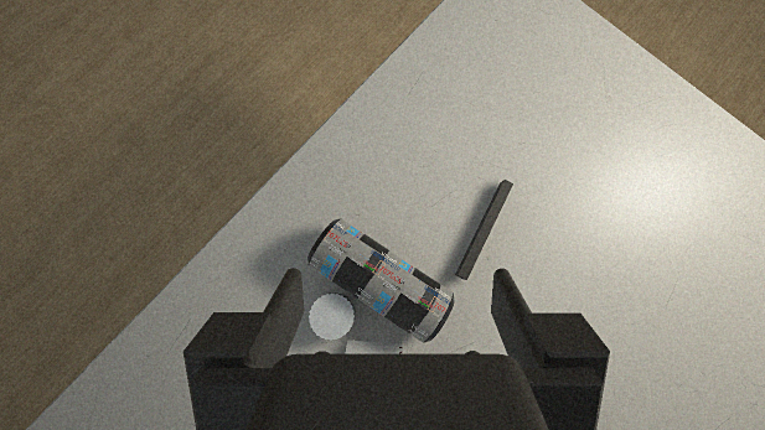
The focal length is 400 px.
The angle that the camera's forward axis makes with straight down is 8 degrees.
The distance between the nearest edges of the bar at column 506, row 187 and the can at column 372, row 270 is 0.7 inches.
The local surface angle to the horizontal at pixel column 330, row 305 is 0 degrees.
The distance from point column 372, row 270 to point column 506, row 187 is 6.4 inches.
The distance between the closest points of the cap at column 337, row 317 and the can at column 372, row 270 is 0.2 inches.
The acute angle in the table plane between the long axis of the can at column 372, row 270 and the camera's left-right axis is 34 degrees.
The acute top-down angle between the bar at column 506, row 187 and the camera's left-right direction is 62 degrees.
